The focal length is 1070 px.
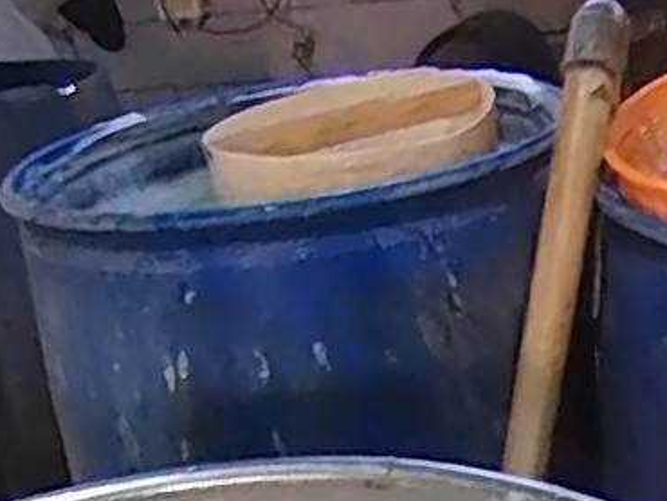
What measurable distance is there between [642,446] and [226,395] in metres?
0.355

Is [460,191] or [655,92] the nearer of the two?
[460,191]

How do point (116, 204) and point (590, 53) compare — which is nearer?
point (590, 53)

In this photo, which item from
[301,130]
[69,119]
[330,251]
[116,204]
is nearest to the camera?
[330,251]

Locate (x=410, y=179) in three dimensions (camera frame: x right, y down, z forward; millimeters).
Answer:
(64, -59, 887)

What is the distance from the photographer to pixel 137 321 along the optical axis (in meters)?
0.921

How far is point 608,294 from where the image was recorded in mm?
907

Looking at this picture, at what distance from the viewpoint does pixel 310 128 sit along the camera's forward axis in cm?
102.9

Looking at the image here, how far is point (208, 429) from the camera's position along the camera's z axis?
36.80 inches

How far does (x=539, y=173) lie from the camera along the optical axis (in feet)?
3.079

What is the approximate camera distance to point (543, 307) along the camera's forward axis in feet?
3.082

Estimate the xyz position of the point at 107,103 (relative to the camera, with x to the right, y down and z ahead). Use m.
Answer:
(-0.504, -0.330, 2.448)

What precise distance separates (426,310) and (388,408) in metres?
0.092

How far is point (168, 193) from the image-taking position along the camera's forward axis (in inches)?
51.52

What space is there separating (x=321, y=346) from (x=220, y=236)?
0.416ft

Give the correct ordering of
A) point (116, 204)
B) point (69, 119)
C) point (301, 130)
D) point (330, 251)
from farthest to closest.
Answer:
point (69, 119) → point (116, 204) → point (301, 130) → point (330, 251)

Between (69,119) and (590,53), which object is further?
(69,119)

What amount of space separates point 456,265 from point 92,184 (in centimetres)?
50.9

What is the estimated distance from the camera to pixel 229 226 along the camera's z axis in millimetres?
868

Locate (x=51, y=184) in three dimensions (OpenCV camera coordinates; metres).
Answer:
(-0.294, -0.069, 1.150)

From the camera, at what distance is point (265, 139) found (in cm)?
101.6

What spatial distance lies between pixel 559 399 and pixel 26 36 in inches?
81.20

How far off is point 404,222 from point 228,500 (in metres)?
0.283
